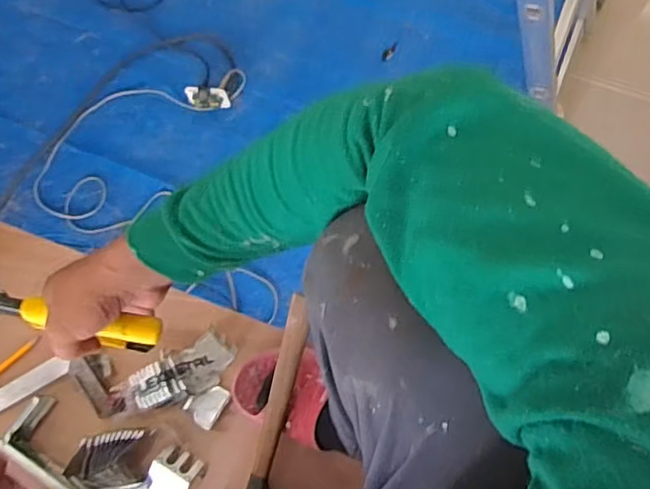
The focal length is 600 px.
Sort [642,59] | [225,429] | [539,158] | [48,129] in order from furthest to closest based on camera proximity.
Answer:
[48,129]
[642,59]
[225,429]
[539,158]

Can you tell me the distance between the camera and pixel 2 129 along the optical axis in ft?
5.921

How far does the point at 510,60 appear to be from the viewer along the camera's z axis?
1.640 meters

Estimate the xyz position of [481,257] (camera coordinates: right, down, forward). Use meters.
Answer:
(0.063, 0.005, 0.237)

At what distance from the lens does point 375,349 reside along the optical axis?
299 millimetres

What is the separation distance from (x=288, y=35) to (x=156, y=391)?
1.194 metres

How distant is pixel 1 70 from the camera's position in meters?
1.809

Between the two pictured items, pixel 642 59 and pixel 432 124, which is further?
pixel 642 59

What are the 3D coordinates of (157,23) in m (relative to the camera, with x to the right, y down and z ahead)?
(-0.497, -0.663, 1.854)

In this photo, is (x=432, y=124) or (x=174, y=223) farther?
(x=174, y=223)

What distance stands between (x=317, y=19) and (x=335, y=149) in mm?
1479

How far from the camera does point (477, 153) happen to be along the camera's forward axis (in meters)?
0.267

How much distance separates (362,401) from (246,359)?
1.702ft

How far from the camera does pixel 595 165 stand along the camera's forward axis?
24.4 centimetres

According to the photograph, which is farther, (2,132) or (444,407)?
(2,132)

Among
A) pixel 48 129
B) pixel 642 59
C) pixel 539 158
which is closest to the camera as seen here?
pixel 539 158

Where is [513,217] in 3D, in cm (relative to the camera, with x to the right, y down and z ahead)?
(7.5, -1.1, 23.5)

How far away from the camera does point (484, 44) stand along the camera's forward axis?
1.657 metres

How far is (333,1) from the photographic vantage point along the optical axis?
168.6cm

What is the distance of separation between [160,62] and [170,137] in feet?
0.679

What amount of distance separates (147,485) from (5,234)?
0.425 meters

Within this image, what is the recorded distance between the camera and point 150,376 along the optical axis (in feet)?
2.535

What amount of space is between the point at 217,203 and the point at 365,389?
0.164 metres
